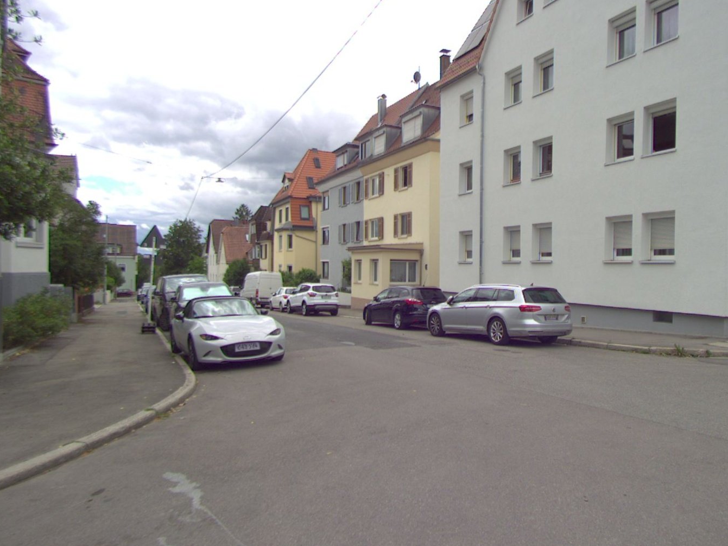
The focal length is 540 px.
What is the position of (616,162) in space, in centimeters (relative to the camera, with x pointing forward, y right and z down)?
(1513, 732, -309)

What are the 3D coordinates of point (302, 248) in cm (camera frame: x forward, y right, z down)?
(5670, -632, -248)

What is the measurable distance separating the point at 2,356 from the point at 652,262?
1481cm

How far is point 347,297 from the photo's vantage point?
35.9m

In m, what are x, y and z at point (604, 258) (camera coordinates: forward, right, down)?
(15.57, 7.15, -0.41)

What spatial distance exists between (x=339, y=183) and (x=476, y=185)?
2358cm

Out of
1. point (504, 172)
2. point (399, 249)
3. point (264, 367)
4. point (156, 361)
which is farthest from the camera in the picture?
point (399, 249)

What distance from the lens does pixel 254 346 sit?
9.85 m

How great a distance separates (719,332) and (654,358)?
3800mm

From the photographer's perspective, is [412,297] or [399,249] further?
[399,249]

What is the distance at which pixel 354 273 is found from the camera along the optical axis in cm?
3452

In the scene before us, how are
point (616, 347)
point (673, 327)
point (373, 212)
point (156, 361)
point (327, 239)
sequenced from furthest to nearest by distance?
point (327, 239), point (373, 212), point (673, 327), point (616, 347), point (156, 361)

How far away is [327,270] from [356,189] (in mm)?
8884

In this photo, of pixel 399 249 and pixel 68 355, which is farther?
pixel 399 249

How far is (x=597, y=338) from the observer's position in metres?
12.8

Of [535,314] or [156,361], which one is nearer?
[156,361]

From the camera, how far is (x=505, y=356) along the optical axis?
10.4 metres

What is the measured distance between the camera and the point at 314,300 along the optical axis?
27773 mm

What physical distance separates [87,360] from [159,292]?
1055cm

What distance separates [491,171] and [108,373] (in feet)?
52.0

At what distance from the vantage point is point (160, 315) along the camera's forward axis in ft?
64.2

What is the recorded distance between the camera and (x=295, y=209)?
56.4m

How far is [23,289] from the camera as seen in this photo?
50.0 feet
